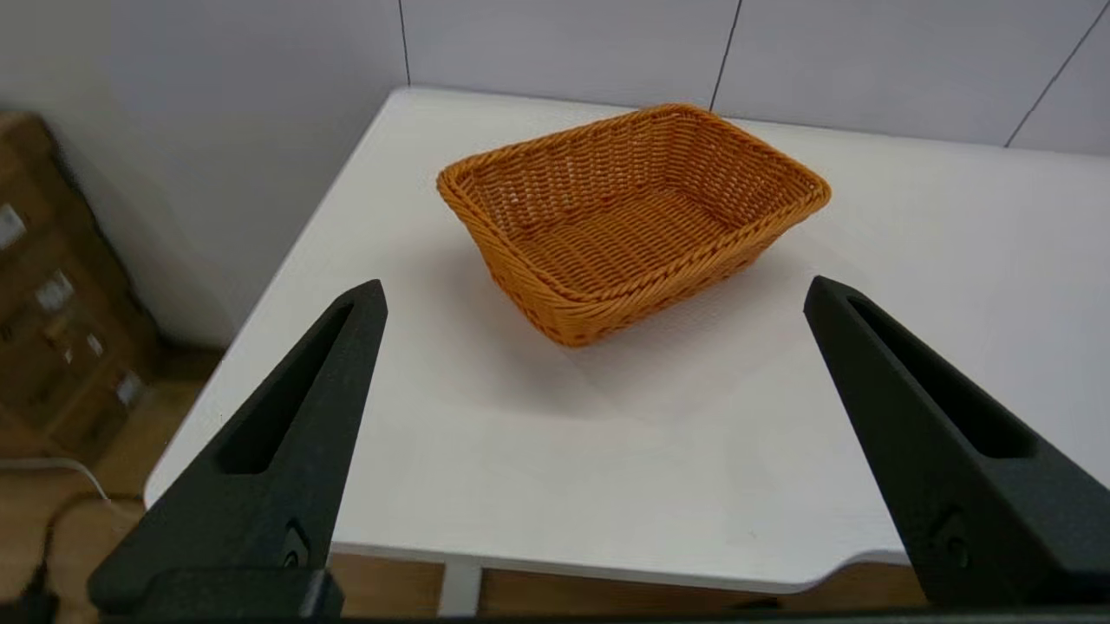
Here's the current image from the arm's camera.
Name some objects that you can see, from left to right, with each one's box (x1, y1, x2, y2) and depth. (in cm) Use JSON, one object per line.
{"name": "brown cardboard box", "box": [0, 159, 79, 263], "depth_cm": 88.7}
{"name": "brown cardboard box", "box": [0, 228, 128, 319], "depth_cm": 95.8}
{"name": "brown cardboard box", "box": [0, 335, 82, 431], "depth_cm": 96.6}
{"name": "brown cardboard box", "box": [48, 358, 144, 465], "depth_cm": 110.1}
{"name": "brown wicker basket", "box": [437, 104, 831, 347], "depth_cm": 54.0}

